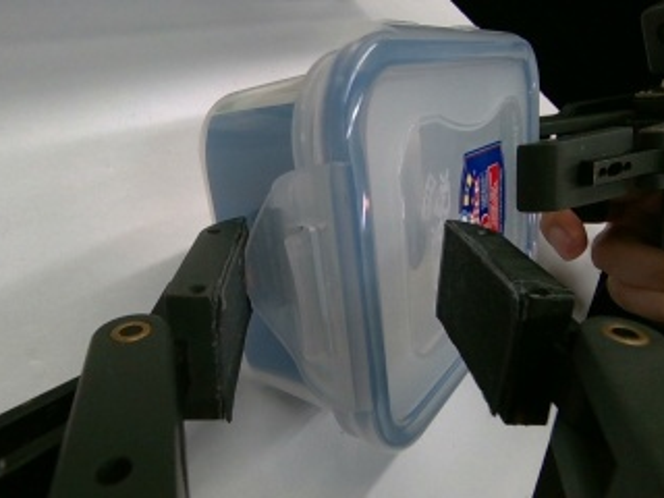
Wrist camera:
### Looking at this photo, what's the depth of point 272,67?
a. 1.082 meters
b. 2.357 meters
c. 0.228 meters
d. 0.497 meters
c. 0.228 meters

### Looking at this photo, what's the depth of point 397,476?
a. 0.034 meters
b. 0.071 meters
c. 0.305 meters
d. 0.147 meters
d. 0.147 meters

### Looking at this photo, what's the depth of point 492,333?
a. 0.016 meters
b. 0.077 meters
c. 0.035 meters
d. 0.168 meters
b. 0.077 meters

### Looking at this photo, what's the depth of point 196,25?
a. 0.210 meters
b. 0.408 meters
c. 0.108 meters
a. 0.210 meters

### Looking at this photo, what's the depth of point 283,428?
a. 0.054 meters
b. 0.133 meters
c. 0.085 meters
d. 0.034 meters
b. 0.133 meters

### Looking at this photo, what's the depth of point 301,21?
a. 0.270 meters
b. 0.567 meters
a. 0.270 meters

